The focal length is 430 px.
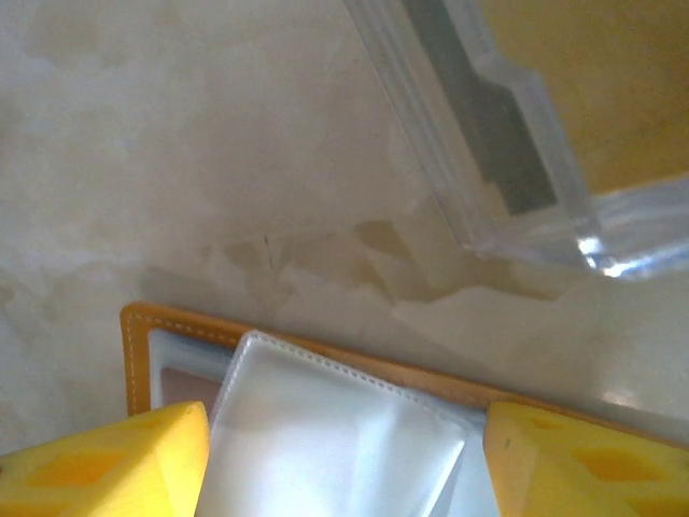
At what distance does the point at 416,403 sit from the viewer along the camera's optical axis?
0.331ft

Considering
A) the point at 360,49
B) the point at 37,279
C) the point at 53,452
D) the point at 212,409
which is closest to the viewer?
the point at 53,452

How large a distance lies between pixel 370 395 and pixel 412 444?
0.61 inches

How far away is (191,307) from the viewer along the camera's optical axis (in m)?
0.12

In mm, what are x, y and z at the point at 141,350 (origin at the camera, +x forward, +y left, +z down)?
(126, 61, 26)

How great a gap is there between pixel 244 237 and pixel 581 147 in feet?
0.26

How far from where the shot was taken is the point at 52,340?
0.462 feet

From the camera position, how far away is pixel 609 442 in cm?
7.1

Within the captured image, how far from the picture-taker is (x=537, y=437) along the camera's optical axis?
73 millimetres

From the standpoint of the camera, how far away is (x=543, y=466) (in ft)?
0.22

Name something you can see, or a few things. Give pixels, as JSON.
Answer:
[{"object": "clear acrylic stand", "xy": [506, 140]}]

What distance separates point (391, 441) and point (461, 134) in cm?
7.3

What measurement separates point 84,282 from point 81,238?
14mm

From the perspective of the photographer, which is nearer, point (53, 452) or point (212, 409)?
point (53, 452)

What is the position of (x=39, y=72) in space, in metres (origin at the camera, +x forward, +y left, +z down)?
(0.116, 0.084, -0.053)

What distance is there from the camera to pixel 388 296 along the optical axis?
10.2 centimetres

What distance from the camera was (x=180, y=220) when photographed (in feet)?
0.37

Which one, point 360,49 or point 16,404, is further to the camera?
point 16,404
